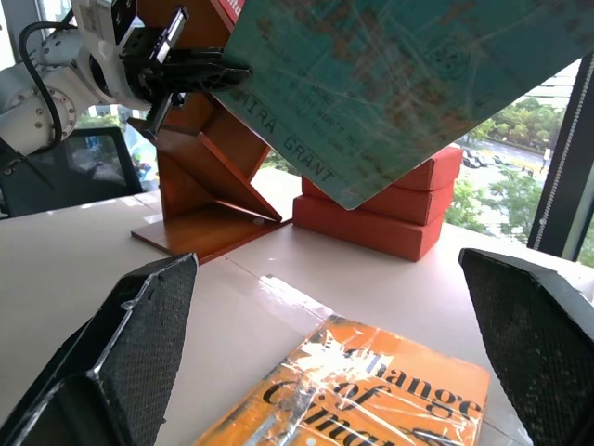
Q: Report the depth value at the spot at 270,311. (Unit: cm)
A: about 43.0 cm
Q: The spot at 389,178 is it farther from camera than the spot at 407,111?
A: yes
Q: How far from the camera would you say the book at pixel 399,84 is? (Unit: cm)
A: about 28.0 cm
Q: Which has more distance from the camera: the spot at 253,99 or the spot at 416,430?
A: the spot at 253,99
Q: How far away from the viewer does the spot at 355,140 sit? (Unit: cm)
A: about 32.7 cm
